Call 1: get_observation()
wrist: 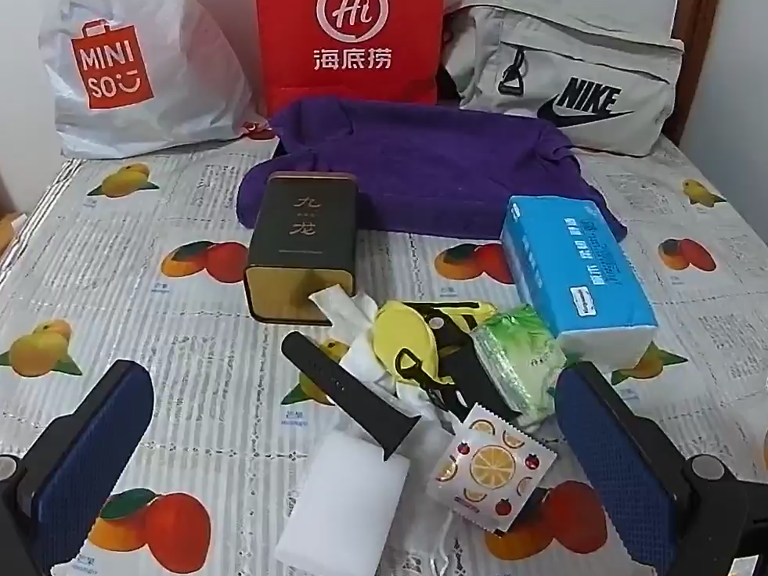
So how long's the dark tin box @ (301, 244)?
That's around 12.9 cm.
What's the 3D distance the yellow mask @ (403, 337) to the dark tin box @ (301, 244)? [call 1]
Straight line: 10.3 cm.
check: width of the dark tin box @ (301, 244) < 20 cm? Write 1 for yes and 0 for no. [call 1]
1
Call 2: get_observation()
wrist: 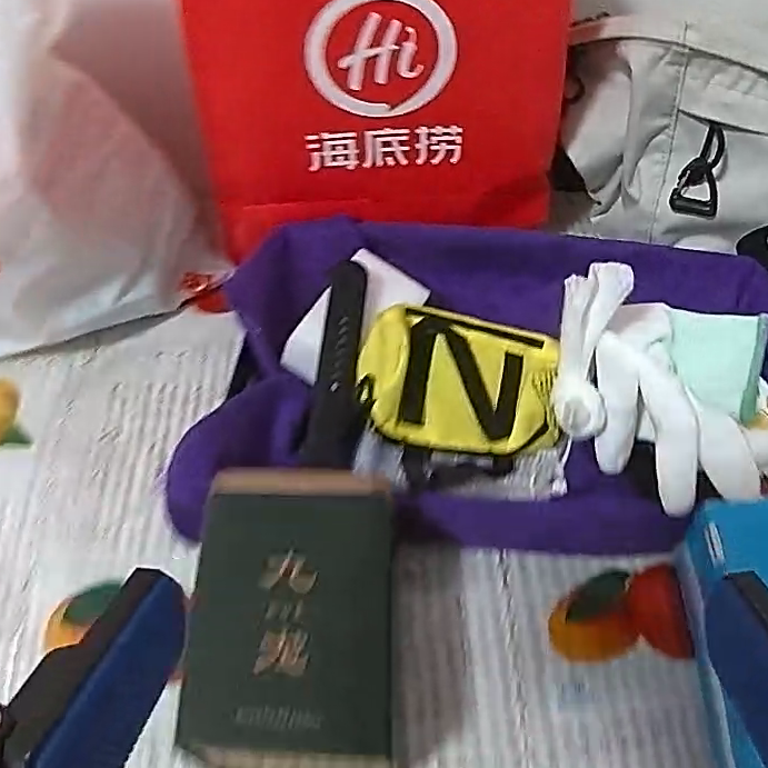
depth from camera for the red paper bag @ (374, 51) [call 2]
Around 35.5 cm.
